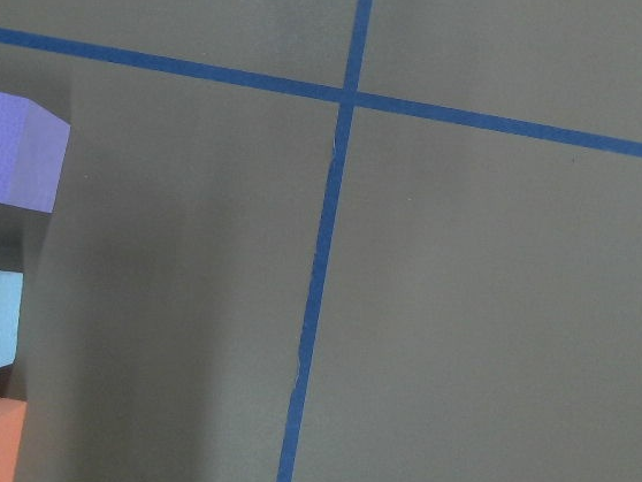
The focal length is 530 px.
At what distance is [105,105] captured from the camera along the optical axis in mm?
355

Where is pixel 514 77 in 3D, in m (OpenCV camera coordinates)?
(0.136, -0.115, 0.377)

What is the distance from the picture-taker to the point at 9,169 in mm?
291

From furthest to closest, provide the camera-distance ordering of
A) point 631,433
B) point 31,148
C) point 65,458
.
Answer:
point 631,433 → point 65,458 → point 31,148

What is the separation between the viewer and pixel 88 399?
1.144ft

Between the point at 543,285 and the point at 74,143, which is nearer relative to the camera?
the point at 74,143

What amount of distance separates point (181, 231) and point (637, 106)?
0.333 meters

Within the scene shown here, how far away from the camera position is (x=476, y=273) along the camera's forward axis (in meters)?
0.371

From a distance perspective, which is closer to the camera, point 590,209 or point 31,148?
point 31,148

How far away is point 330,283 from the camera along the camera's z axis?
363 millimetres

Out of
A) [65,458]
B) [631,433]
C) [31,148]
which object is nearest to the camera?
[31,148]

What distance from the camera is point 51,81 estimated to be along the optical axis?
0.352 meters

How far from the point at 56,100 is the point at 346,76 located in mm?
197

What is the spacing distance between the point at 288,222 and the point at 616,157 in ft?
0.776

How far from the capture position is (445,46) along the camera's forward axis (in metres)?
0.374

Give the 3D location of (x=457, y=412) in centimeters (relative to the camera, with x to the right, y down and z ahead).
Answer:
(9.4, 11.8, 36.8)

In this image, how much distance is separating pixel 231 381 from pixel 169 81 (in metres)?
0.208

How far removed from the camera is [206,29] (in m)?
0.361

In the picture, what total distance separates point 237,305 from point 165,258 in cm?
5.8

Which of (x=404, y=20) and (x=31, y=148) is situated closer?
(x=31, y=148)

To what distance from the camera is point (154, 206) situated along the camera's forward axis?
0.355 m

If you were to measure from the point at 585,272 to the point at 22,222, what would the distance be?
15.23 inches

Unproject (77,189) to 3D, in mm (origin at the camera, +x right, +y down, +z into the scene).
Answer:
(-163, -35, 352)
